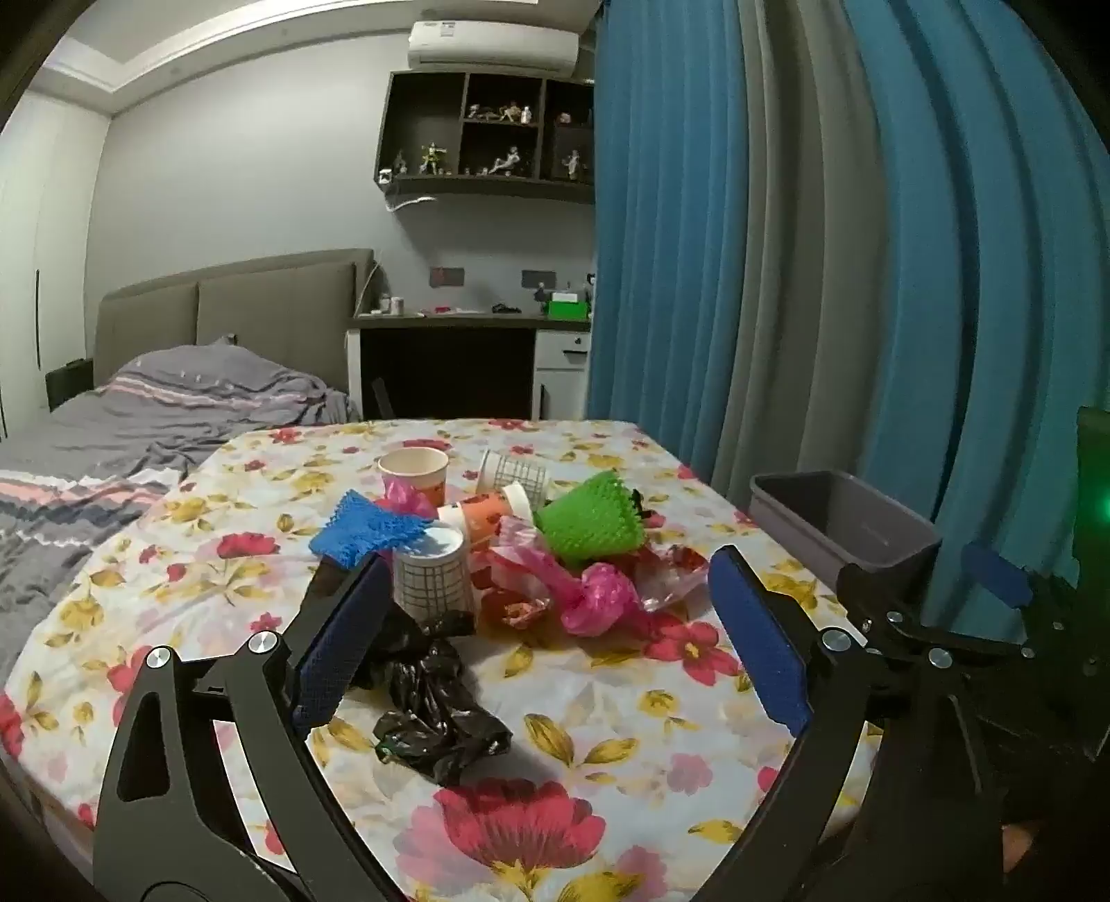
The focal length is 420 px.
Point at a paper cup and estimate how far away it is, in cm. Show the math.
Pixel: (499, 471)
Opposite edges: (479, 466), (548, 489)
Span in the image = √((548 − 479)² + (489 − 466)²) = 73 px
True span ≈ 7.9 cm
Distance = focal length × true span / span in the image = 420 × 7.9 / 73 = 45.5 cm
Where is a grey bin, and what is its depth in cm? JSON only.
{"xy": [826, 518], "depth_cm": 57.1}
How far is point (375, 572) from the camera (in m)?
0.100
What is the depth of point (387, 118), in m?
1.372
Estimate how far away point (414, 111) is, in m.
1.495
